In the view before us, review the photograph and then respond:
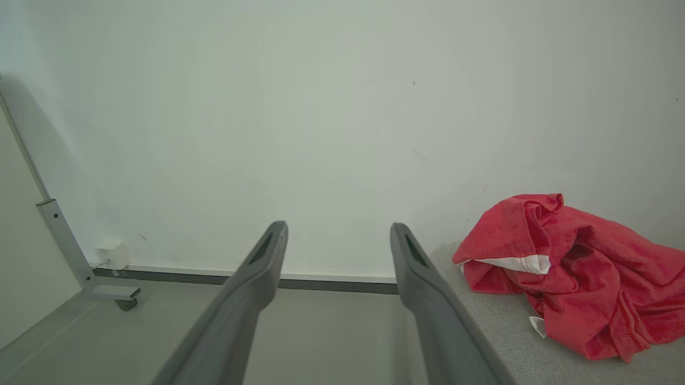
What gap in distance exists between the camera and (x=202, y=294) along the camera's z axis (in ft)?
2.906

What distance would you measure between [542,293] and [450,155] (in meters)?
0.415

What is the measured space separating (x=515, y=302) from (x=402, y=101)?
46.5cm

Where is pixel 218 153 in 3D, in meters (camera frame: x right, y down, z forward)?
(-0.330, -0.166, 0.711)

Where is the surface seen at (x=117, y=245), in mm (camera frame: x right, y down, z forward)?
(-777, 112, 893)

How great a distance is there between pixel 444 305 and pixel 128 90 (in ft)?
3.018

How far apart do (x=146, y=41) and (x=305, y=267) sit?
731 millimetres

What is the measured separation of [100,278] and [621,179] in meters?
1.642

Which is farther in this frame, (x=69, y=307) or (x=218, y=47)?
(x=69, y=307)

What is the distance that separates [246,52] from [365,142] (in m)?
0.346

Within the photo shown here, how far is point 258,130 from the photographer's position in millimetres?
667

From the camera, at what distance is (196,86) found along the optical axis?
0.646 metres

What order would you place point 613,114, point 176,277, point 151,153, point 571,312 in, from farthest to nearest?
point 176,277 → point 151,153 → point 613,114 → point 571,312

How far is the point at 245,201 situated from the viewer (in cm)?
76.3

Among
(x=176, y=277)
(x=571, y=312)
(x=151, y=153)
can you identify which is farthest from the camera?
(x=176, y=277)

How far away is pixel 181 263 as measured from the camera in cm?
91.4

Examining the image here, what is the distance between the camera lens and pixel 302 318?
2.516 ft

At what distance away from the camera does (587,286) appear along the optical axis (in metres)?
0.237

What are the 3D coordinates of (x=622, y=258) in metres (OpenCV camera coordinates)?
(0.272, 0.042, 0.233)

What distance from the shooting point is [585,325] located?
0.719ft

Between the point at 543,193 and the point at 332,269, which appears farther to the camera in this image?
the point at 332,269

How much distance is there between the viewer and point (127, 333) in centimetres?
75.1

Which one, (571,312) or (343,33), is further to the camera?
(343,33)
